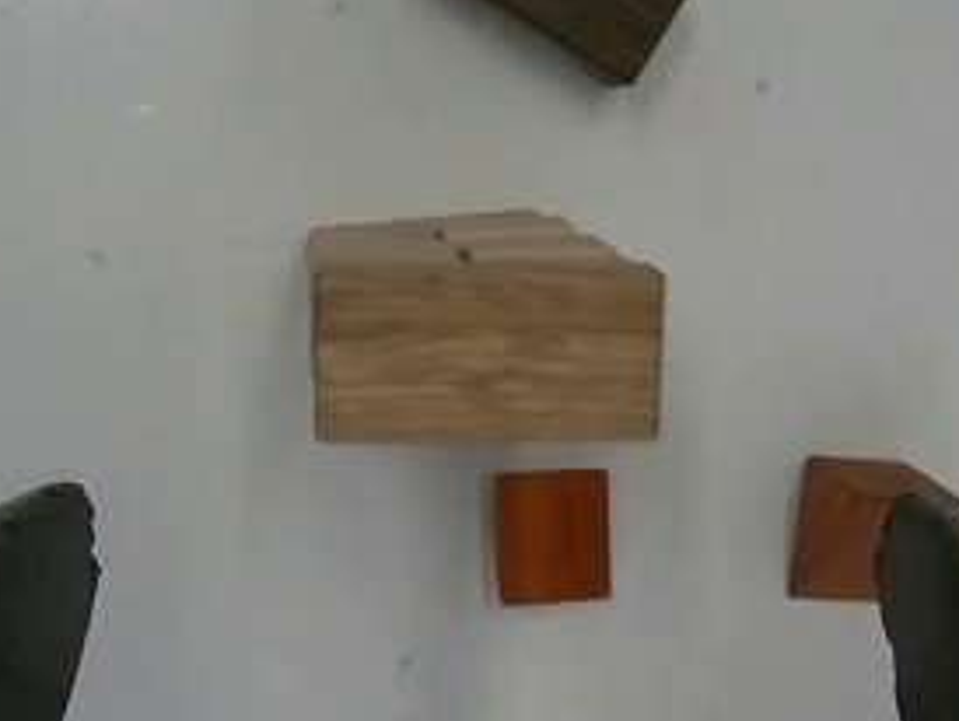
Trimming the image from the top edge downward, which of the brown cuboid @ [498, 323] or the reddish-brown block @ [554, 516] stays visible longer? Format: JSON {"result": "the reddish-brown block"}
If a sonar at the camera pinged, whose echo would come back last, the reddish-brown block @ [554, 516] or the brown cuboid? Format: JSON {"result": "the reddish-brown block"}
